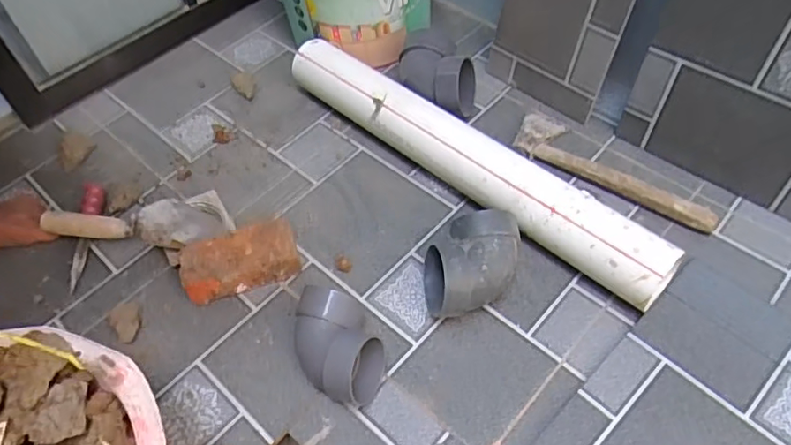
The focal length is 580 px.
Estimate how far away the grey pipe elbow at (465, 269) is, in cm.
74.0
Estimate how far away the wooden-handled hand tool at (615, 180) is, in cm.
86.1
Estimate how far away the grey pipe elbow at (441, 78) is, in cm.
95.9
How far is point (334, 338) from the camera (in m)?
0.657
